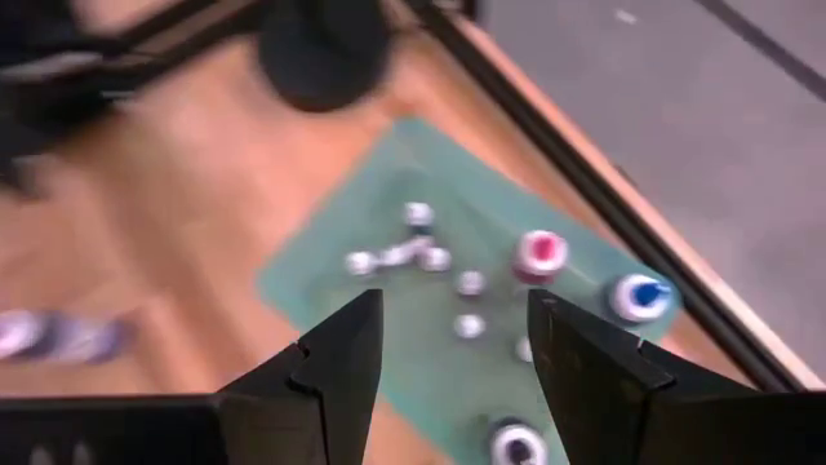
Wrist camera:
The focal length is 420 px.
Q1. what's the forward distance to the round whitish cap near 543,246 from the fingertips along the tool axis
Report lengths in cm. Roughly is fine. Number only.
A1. 15

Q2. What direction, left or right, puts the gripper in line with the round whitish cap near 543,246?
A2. right

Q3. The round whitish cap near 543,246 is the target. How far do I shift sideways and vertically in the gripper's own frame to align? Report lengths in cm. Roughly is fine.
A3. right 7, down 5

